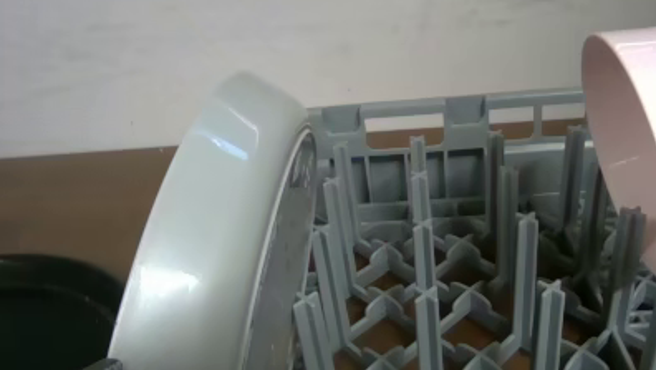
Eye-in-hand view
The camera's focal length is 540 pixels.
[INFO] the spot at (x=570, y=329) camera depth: 31.3 cm
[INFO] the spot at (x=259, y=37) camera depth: 60.8 cm
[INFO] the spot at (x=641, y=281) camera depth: 30.6 cm
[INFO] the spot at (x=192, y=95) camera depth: 65.1 cm
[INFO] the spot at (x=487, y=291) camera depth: 34.6 cm
